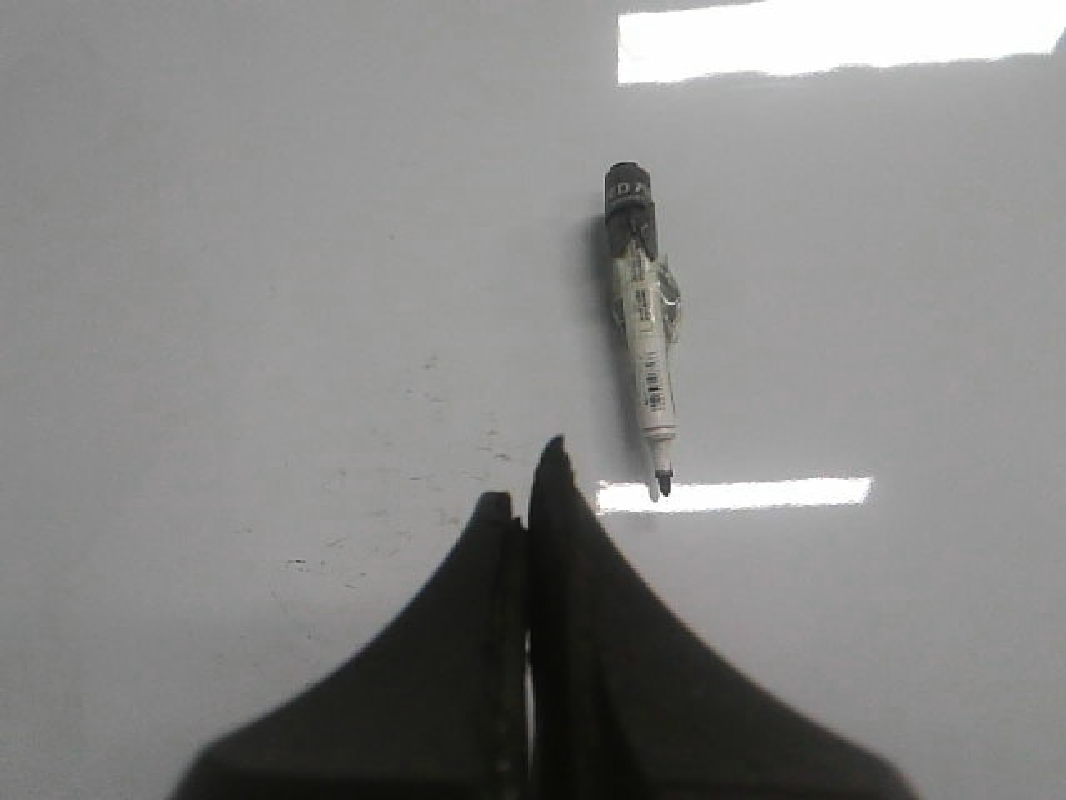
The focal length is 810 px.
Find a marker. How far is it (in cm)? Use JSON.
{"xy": [645, 307], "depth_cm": 32.7}
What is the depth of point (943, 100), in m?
0.37
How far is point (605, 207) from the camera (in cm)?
33.9
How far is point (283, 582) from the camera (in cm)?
33.0
